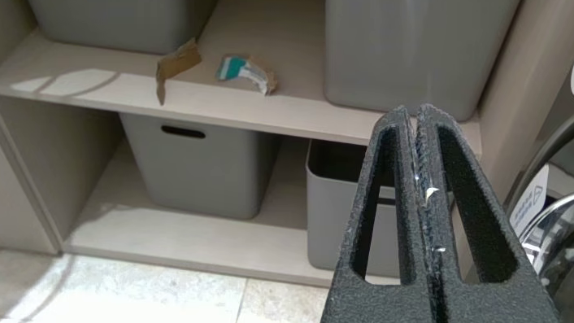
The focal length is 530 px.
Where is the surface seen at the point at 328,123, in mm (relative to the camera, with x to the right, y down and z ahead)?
(60, -55, 755)

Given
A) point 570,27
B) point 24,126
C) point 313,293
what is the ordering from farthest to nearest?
1. point 313,293
2. point 24,126
3. point 570,27

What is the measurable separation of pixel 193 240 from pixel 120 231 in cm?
14.3

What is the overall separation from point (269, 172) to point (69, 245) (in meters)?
0.40

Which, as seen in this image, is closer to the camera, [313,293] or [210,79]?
[210,79]

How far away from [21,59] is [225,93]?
0.30m

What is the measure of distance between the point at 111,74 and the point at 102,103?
5.4 centimetres

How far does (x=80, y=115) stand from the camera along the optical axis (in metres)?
1.04

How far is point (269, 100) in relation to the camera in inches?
30.82

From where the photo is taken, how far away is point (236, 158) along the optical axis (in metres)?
0.96

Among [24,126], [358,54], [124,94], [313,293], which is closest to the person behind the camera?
[358,54]

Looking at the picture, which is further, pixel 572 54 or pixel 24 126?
pixel 24 126

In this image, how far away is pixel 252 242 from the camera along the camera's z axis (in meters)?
1.08

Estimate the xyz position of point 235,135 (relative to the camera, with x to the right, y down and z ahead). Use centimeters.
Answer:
(-8.5, -4.5, 91.0)

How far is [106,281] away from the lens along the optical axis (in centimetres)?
105.4

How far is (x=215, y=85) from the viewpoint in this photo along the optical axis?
800 millimetres

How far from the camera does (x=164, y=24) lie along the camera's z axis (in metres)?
0.79

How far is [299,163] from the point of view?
1187 mm

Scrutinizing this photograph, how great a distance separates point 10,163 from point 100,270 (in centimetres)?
27.8

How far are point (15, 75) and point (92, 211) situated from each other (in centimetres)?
38.9

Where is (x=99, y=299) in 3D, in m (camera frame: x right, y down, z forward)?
(-0.337, 0.251, 1.033)

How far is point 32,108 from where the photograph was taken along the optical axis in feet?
2.96

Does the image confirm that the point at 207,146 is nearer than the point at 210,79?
No
